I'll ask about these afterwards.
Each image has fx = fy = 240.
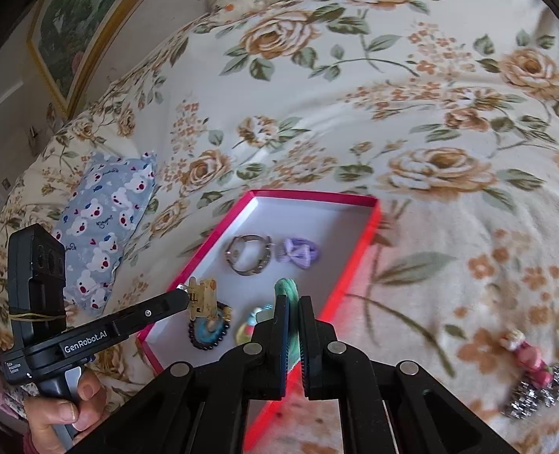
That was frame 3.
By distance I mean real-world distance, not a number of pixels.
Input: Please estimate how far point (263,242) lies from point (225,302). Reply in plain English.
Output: They're about 3.6 inches apart.
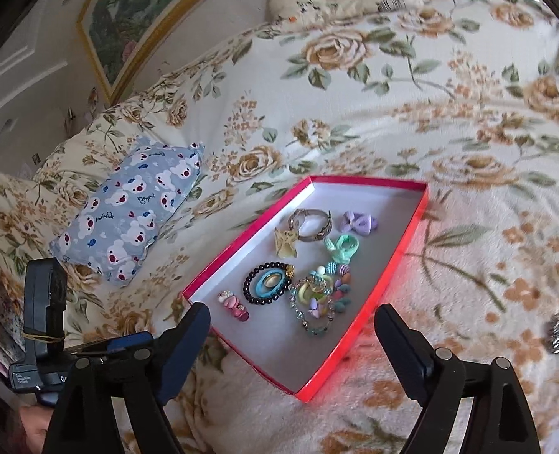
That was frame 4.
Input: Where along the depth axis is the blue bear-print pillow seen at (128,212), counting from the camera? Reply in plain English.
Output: Roughly 22.1 inches from the viewpoint.
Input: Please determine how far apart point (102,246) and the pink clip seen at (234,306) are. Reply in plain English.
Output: Close to 19.3 inches.
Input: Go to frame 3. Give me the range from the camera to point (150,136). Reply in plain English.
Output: Point (150,136) sits about 25.1 inches away.
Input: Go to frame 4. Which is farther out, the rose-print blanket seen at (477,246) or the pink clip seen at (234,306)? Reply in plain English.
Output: The pink clip, by depth.
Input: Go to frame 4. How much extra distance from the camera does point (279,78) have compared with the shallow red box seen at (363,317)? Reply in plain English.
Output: Depth difference is 14.1 inches.
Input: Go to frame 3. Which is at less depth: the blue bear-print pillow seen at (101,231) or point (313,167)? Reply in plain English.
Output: Closer: point (313,167)
